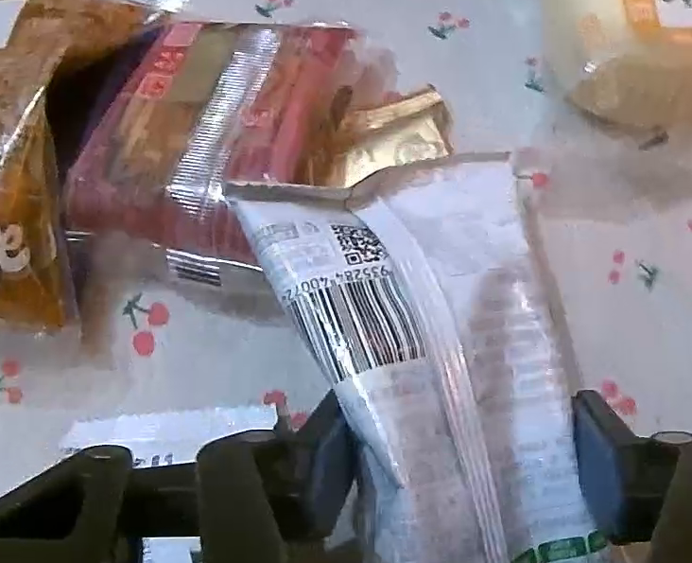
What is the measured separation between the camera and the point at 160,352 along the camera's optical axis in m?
0.182

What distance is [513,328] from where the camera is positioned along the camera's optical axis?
136 mm

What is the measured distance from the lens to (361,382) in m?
0.126

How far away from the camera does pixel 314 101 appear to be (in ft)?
0.561

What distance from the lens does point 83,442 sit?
17.6 centimetres

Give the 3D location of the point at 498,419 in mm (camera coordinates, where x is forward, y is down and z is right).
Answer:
(129, 26, 28)

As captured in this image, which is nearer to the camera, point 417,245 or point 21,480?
point 417,245

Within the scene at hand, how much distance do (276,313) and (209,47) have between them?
0.074 metres

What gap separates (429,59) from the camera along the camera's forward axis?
203mm

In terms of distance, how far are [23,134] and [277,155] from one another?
0.219 ft

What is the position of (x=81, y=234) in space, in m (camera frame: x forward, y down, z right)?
(0.171, -0.011, -0.067)

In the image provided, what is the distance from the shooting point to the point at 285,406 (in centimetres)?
17.4

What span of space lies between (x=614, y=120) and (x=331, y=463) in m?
0.127

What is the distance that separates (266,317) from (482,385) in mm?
70

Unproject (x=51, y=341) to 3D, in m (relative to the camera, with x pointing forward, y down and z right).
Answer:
(0.186, 0.017, -0.083)

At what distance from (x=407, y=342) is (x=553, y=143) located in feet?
0.298

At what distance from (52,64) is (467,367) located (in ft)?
0.424

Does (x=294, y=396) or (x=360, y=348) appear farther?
(x=294, y=396)

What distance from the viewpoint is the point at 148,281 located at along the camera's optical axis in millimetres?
189

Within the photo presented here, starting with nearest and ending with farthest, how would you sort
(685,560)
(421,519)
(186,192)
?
(685,560) → (421,519) → (186,192)

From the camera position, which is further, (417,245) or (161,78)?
(161,78)

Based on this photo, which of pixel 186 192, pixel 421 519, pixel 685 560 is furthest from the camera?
pixel 186 192

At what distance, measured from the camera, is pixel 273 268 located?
134 millimetres
